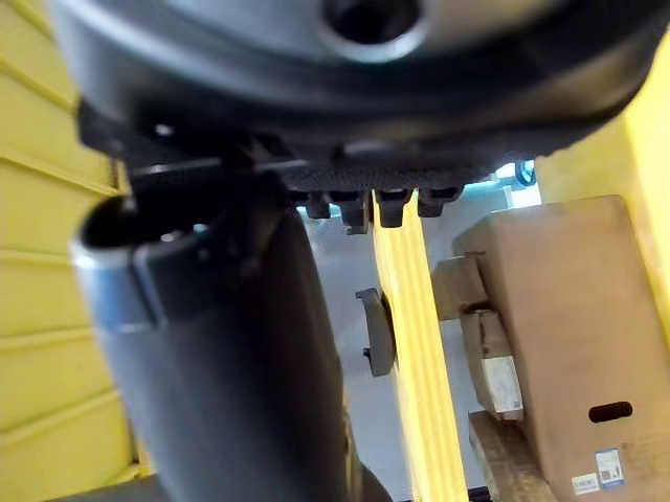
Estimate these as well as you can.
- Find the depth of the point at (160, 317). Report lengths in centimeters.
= 4.7
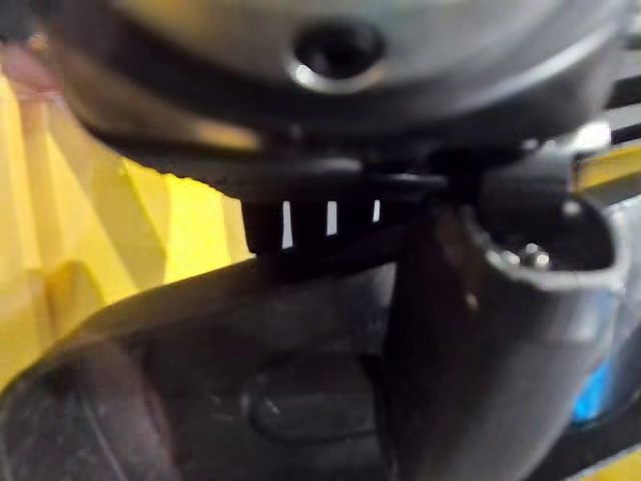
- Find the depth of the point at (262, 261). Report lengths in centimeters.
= 8.7
